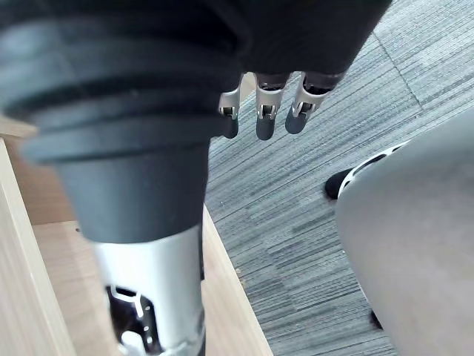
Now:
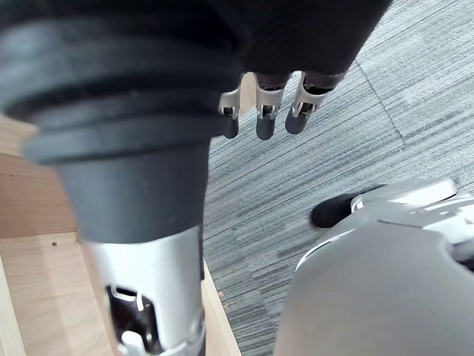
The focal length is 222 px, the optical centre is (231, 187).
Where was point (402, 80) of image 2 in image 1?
[418, 41]
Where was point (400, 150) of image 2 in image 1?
[417, 116]
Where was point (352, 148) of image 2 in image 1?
[366, 118]
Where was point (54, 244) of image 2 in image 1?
[77, 230]
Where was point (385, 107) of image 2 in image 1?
[400, 72]
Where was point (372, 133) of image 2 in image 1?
[387, 101]
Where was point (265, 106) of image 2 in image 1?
on the gripper
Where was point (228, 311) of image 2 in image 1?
[246, 287]
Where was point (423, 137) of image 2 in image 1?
[441, 101]
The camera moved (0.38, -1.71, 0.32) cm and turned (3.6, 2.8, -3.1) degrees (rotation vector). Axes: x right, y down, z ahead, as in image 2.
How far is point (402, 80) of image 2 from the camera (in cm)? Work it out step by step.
Same point in image 1: (418, 41)
Lens distortion: small
Corrected for the turn = (418, 41) rotated by (-3.6, -2.8, 3.1) degrees = (401, 74)
Parallax in y = 74 − 80 = -6 px, too small to triangulate
Estimated depth ≈ 50.4 cm
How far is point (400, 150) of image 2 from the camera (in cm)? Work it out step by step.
Same point in image 1: (417, 116)
Lens distortion: small
Corrected for the turn = (417, 116) rotated by (-3.6, -2.8, 3.1) degrees = (399, 143)
Parallax in y = 143 − 150 = -7 px, too small to triangulate
Estimated depth ≈ 49.6 cm
